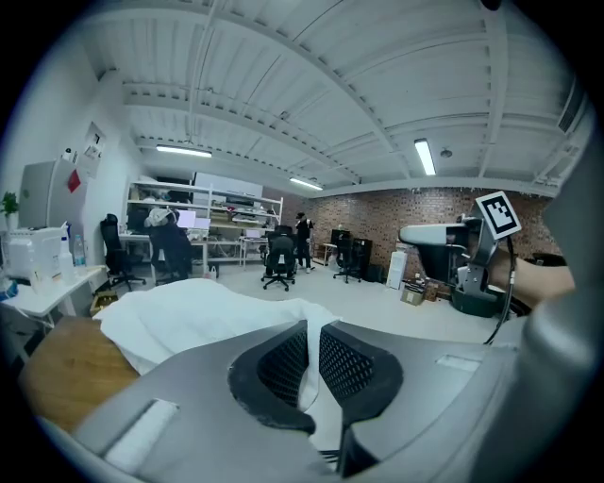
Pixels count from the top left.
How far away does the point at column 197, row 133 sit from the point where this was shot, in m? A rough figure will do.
~2.06m
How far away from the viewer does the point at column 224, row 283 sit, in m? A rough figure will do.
~2.30m
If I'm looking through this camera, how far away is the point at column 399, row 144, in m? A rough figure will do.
~2.03m
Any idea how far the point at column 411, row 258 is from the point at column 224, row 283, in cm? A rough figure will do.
~403cm
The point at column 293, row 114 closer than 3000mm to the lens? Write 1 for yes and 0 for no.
1
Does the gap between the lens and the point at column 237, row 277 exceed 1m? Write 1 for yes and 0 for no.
1
